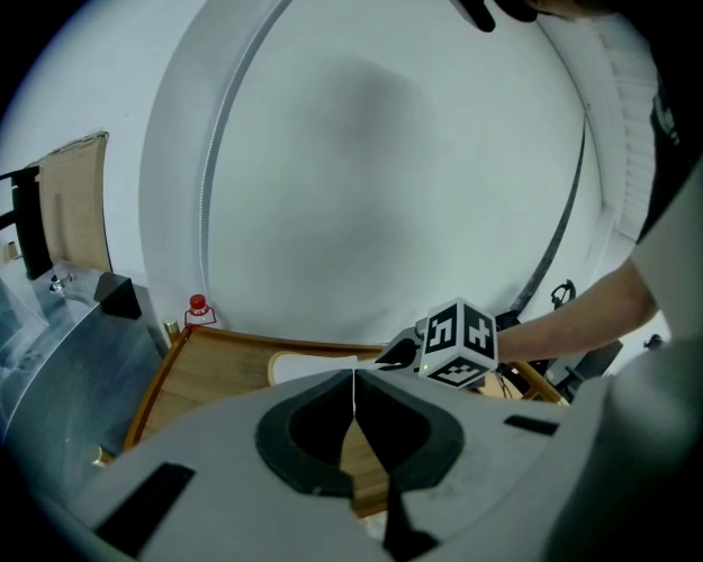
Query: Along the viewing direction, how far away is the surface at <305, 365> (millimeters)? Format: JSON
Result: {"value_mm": 283}
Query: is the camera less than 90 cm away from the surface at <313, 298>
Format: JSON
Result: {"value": true}
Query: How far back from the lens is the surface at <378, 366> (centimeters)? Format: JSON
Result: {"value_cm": 28.1}
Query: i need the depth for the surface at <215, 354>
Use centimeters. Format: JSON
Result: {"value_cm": 23.3}
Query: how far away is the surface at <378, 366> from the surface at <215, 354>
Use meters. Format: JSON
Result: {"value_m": 0.291}
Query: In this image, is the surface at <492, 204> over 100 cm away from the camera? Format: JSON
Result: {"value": false}
